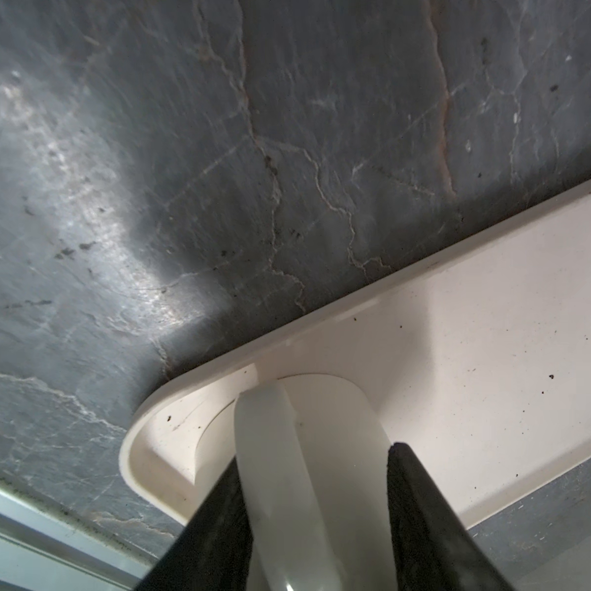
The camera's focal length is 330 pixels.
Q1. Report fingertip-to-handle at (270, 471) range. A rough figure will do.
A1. 2 cm

